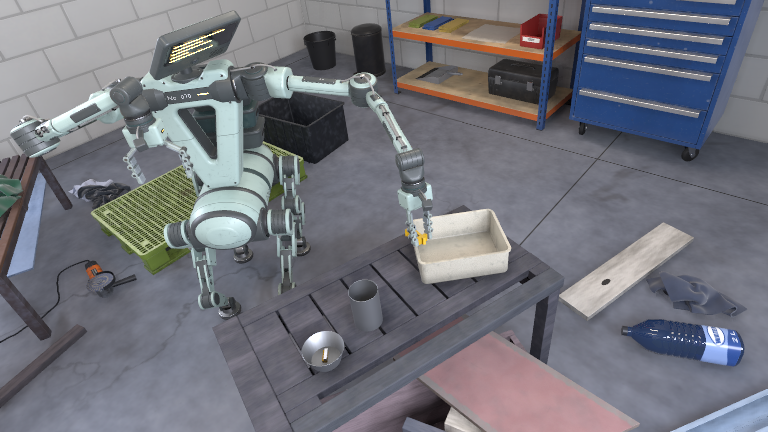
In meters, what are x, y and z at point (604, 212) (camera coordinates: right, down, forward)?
(1.057, -0.017, 2.284)

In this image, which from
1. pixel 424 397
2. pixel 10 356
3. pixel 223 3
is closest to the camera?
pixel 424 397

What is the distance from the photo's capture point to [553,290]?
1384 mm

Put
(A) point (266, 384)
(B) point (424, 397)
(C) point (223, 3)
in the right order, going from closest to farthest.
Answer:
(A) point (266, 384)
(B) point (424, 397)
(C) point (223, 3)

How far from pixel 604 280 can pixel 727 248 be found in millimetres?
590

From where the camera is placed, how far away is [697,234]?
2.101 meters

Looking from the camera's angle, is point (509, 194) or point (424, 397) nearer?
point (424, 397)

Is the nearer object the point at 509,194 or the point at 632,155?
the point at 509,194

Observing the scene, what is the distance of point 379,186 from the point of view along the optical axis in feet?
8.719

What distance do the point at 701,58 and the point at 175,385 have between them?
261.4 centimetres

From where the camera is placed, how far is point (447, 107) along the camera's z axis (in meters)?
3.350

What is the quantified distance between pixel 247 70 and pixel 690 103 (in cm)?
209.0

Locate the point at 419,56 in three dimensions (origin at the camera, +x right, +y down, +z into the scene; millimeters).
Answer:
(289, -1298, 3878)

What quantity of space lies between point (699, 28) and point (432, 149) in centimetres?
143.0

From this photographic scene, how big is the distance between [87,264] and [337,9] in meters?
2.997

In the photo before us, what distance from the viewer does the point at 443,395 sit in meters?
1.297

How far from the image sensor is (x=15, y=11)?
116.34 inches

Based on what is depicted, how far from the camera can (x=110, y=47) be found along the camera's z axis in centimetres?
341.8

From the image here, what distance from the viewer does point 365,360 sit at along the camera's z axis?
4.032ft

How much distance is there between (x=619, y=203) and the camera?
232.5 centimetres

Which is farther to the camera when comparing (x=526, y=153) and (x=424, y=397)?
(x=526, y=153)

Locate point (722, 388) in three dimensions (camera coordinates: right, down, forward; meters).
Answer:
(1.092, 0.557, 1.537)

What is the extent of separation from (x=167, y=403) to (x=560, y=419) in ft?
4.359
